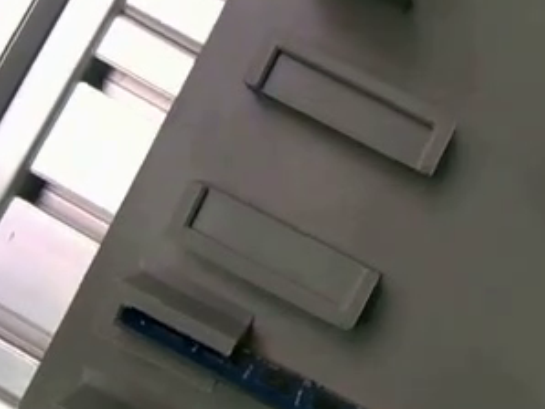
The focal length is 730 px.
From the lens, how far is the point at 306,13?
0.209m

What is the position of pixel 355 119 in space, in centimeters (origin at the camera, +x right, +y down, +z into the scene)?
(2.3, -2.3, 19.8)

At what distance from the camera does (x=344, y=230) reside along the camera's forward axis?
8.18 inches

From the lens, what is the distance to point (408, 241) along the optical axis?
206mm

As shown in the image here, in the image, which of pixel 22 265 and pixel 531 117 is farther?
pixel 22 265

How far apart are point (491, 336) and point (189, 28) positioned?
12.7cm

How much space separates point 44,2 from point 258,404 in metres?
0.136

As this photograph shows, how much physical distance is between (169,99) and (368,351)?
0.095m

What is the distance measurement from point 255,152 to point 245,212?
0.019 meters

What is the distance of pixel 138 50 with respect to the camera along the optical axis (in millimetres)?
221

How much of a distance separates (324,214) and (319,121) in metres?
0.027

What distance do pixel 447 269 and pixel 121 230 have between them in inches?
3.71

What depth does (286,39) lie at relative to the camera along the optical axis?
20.2 centimetres

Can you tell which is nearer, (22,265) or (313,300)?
(313,300)

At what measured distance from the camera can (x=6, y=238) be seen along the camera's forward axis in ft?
0.737

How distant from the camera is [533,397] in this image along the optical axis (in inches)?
7.98

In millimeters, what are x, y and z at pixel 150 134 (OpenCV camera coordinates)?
(-36, -21, 219)

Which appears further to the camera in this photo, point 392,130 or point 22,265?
point 22,265

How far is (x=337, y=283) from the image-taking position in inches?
7.79

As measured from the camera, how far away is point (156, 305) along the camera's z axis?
189mm

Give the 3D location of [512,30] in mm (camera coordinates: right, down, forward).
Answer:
(69, -50, 203)
